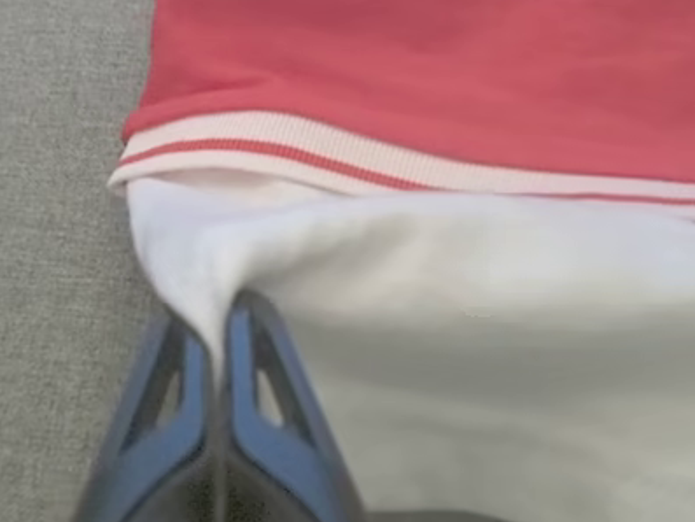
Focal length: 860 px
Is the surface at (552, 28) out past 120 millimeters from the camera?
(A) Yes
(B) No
A
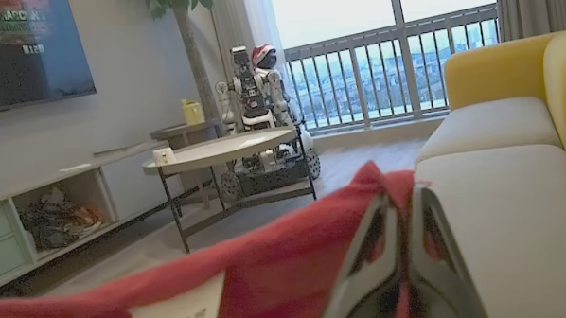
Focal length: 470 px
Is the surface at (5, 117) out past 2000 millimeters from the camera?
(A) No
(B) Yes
B
